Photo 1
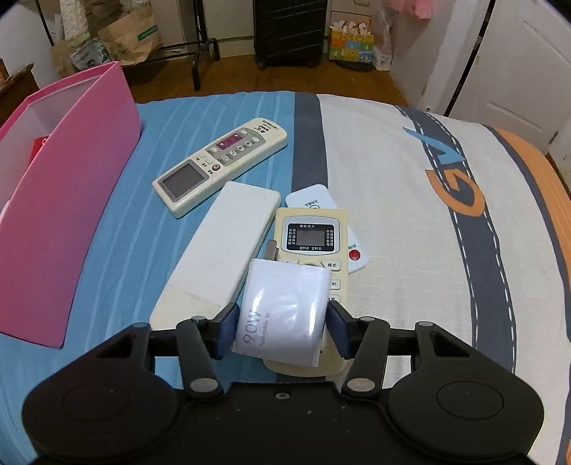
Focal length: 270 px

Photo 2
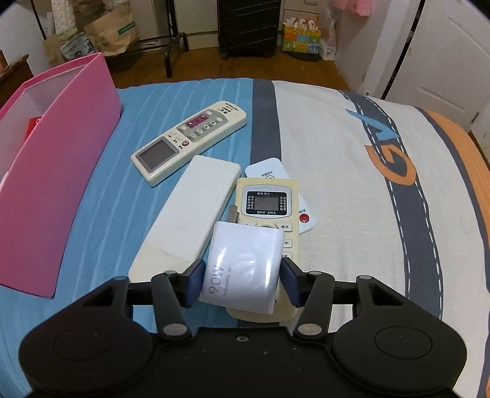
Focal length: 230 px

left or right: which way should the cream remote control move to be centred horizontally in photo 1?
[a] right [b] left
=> [a] right
